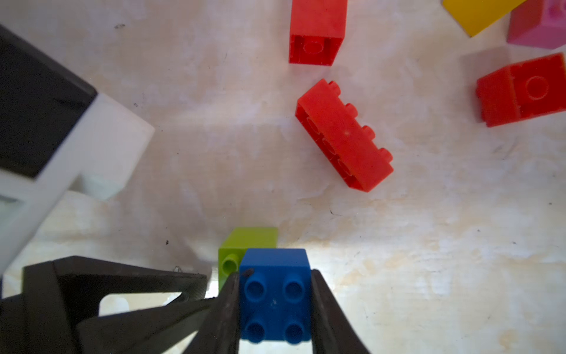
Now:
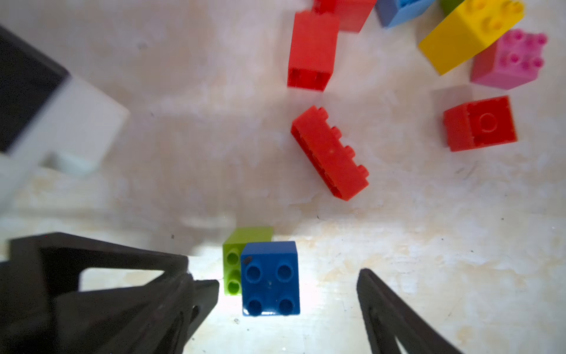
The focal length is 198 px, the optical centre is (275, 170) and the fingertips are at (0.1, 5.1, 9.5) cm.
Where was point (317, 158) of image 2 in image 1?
[329, 143]
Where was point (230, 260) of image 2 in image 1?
[227, 268]
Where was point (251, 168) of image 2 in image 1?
[251, 160]
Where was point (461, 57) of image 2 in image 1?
[497, 12]
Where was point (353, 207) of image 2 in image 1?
[371, 198]
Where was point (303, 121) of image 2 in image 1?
[310, 98]
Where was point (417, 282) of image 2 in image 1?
[450, 281]
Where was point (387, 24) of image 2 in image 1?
out of view
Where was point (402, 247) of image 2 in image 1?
[431, 241]
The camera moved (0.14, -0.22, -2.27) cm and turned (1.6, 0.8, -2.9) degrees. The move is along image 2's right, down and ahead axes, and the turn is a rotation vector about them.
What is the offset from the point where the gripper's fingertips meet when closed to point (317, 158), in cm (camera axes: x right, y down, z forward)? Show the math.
Match in image 1: (329, 143)
Lens distortion: small
With the camera's turn undone = (329, 143) rotated by (-1.6, -0.8, 2.9) degrees = (327, 151)
Disparity in x = 327 - 317 = 10 px
Pixels from centre = 327 - 275 = 52 px
Depth = (focal length * move right - pixels from centre * move ahead) / disparity = (198 * 0.14 - 52 * (-2.27)) / 10 = (27.72 - (-118.04)) / 10 = 145.76 / 10 = 14.6 cm
Right of the camera = (x - centre x) * depth / focal length = (317 - 275) * 14.6 / 198 = 3.1 cm
Down from the camera = (y - centre y) * depth / focal length = (158 - 170) * 14.6 / 198 = -0.9 cm
Offset = (right, down, depth) - fingertips = (3.1, -0.9, 14.6) - (0.1, 5.1, 9.5) = (3.0, -6.0, 5.1) cm
Would the fingertips close on that exact spot? no
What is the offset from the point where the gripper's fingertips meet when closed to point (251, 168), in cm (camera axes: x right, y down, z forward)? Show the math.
Match in image 1: (251, 160)
Lens distortion: small
With the camera's turn undone = (251, 160) rotated by (-1.6, -0.8, 2.9) degrees = (249, 164)
Disparity in y = 164 - 168 = -4 px, too small to triangulate
Depth by eye: about 16.9 cm
Right of the camera = (x - centre x) * depth / focal length = (251 - 275) * 16.9 / 198 = -2.0 cm
Down from the camera = (y - centre y) * depth / focal length = (168 - 170) * 16.9 / 198 = -0.2 cm
Offset = (right, down, depth) - fingertips = (-2.0, -0.2, 16.9) - (0.1, 5.1, 9.5) = (-2.1, -5.3, 7.4) cm
Would the fingertips close on that exact spot? no
